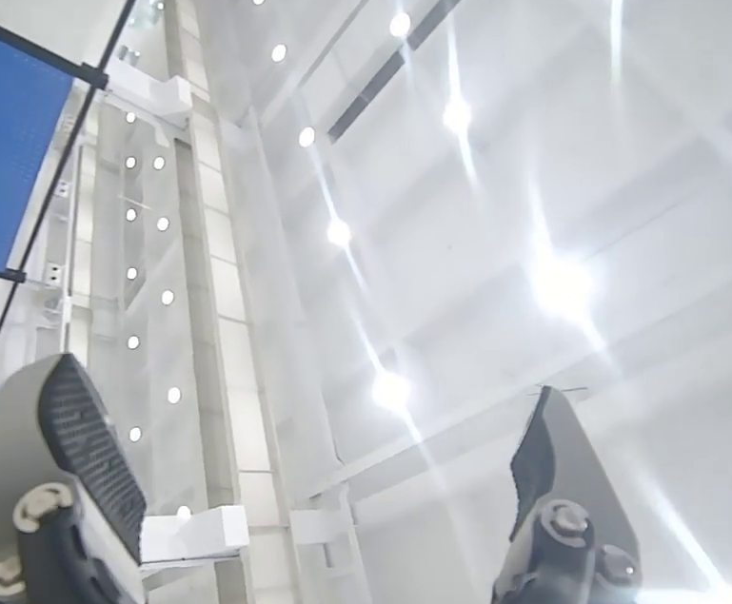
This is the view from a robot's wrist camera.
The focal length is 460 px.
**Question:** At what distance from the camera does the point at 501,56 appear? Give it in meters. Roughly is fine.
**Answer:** Its depth is about 4.55 m.

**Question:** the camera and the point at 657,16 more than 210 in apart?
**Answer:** no

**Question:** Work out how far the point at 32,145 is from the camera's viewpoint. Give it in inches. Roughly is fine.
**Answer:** Around 83 in.

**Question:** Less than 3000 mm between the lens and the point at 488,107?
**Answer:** no

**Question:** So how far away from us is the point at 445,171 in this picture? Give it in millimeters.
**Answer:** Approximately 4694 mm.

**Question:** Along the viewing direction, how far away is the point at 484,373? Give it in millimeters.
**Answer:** Approximately 4169 mm.

